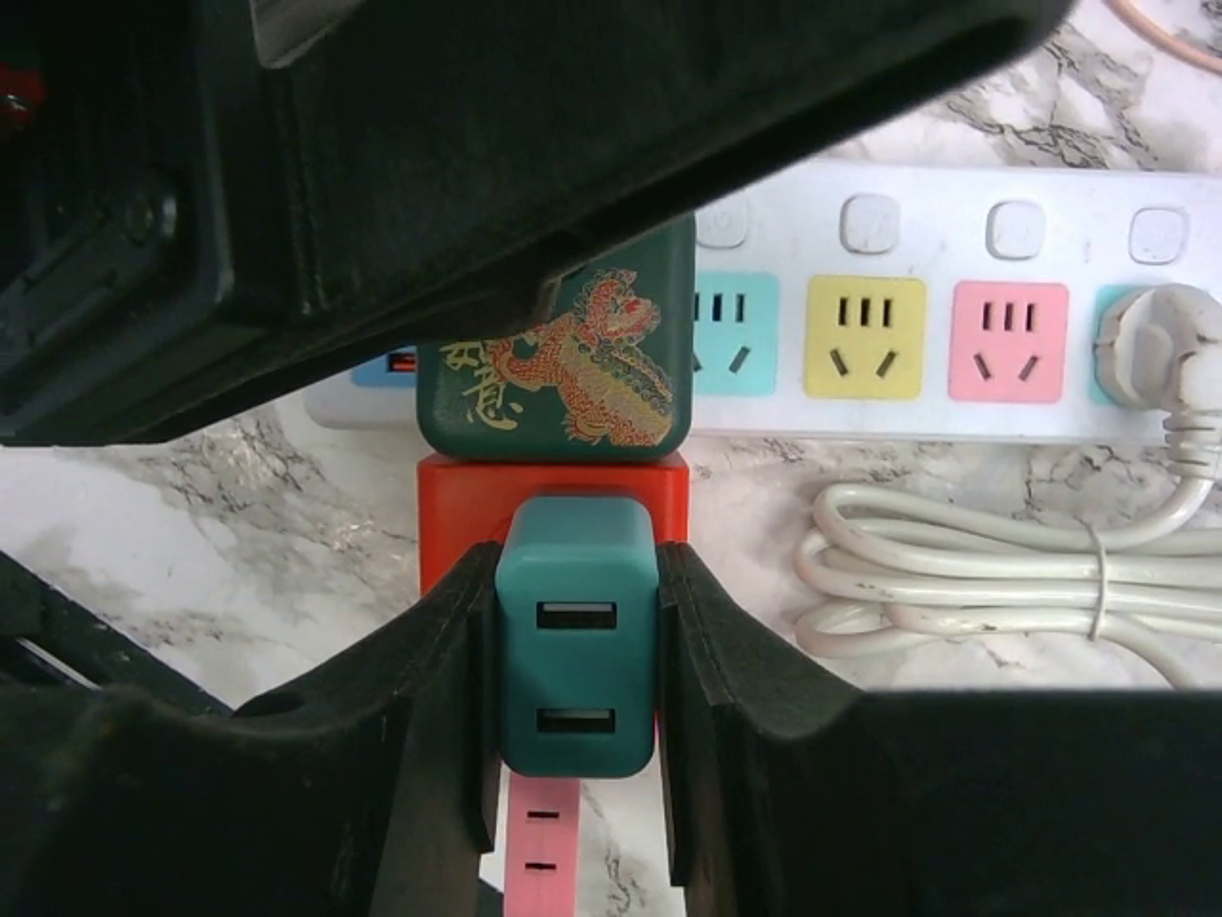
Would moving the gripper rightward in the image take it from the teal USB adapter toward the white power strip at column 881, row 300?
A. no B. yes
B

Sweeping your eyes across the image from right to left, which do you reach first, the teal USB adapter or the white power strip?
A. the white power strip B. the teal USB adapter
A

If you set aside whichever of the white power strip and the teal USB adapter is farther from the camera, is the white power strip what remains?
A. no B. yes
A

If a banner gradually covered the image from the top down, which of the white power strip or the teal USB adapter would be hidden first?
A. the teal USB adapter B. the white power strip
B

